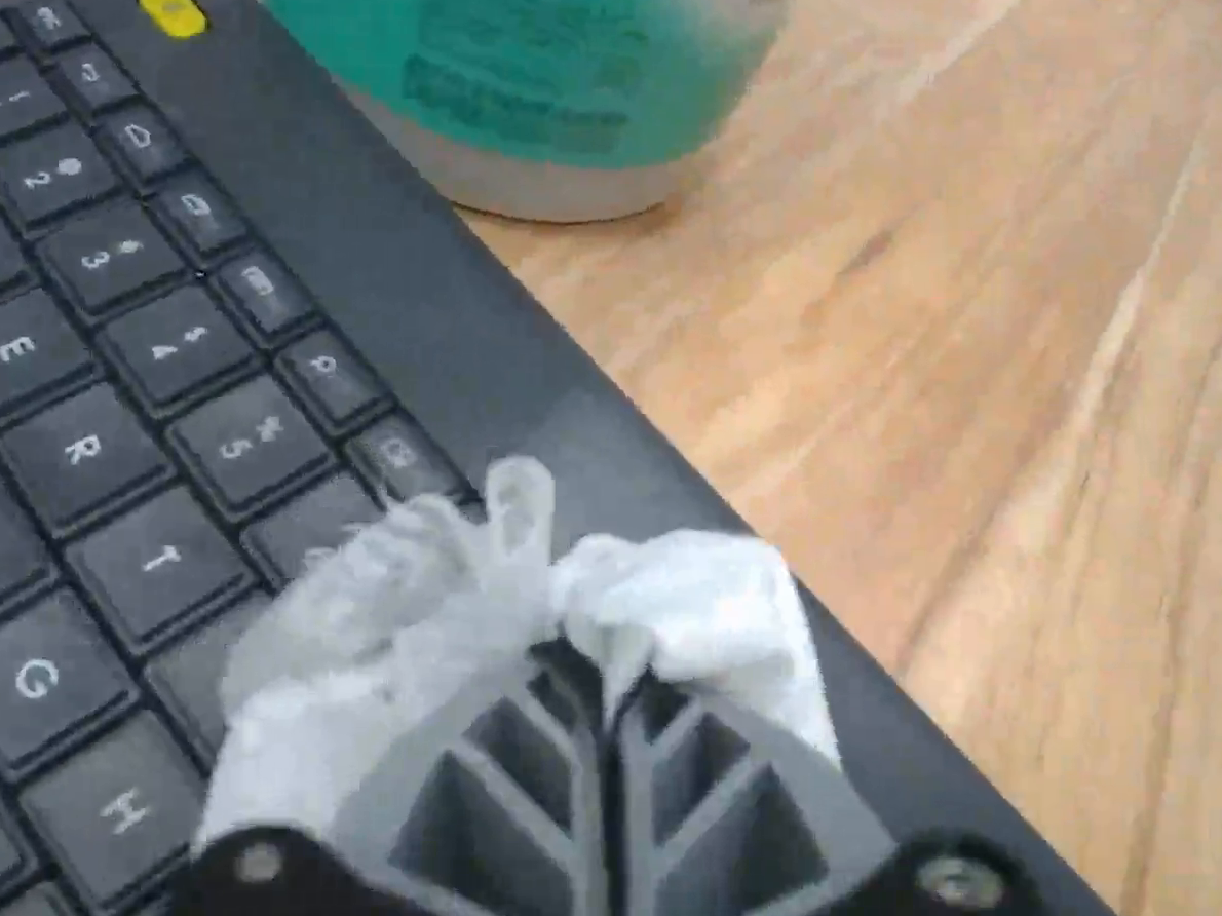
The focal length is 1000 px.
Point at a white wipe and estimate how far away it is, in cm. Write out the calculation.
Location: (429, 601)
Endpoints: (223, 675), (797, 591)
Apparent size = sqrt((797 - 223)^2 + (675 - 591)^2) = 580 px
Physical size: about 6.7 cm
Distance = focal length * physical size / apparent size = 1000 * 6.7 / 580 = 11.6 cm
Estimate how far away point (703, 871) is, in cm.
7.7
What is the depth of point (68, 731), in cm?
10.1
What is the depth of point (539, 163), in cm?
17.4
